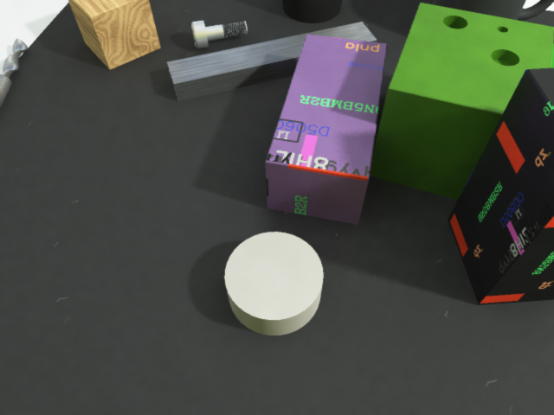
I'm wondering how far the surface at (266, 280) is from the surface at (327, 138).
93 mm
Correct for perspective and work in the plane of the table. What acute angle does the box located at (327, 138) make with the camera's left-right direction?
77 degrees
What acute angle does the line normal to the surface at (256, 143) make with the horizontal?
90 degrees
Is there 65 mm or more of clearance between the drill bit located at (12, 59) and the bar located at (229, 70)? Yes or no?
yes
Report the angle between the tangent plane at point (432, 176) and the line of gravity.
0 degrees
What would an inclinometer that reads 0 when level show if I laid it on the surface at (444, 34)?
0 degrees
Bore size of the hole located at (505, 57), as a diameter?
16 mm
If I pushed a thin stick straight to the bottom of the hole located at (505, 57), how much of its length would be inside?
7 mm
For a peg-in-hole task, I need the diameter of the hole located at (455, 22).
16 mm
